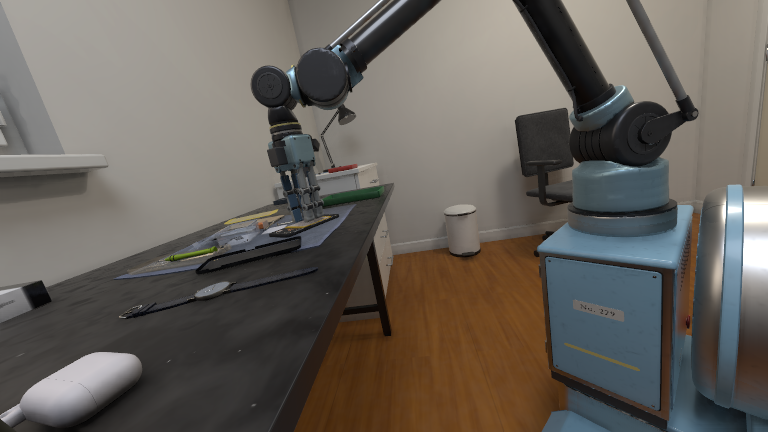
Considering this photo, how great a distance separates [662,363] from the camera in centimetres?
51.2

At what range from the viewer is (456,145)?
2.19 meters

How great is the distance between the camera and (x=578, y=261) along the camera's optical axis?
0.57 m

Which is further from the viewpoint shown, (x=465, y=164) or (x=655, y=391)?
(x=465, y=164)

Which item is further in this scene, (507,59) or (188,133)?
(507,59)

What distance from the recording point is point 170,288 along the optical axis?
369 mm

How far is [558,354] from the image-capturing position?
0.66 meters

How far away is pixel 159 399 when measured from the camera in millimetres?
168

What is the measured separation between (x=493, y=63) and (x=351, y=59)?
1950 mm

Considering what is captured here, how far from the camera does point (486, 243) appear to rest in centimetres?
230.7

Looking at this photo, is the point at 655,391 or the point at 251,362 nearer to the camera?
the point at 251,362

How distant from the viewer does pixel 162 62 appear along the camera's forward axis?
33.92 inches

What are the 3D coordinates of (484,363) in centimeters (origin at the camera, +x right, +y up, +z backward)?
(40.4, -59.2, -108.2)

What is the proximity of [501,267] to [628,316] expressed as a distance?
135.8cm

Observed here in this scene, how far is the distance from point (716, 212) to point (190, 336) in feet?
2.65

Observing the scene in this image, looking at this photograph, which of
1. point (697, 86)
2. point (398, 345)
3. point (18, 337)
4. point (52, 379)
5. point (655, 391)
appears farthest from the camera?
point (697, 86)

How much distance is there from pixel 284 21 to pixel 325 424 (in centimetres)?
240.1

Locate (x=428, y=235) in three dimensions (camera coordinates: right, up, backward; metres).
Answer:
(0.394, -0.173, -2.389)

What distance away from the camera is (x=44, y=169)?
501mm

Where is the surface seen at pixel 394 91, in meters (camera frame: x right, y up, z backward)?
(0.084, 0.990, -2.144)

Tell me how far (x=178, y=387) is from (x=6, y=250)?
61.8cm

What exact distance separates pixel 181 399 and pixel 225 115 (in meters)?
1.22

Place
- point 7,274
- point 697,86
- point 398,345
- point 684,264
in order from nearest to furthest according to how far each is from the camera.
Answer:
point 7,274, point 684,264, point 398,345, point 697,86
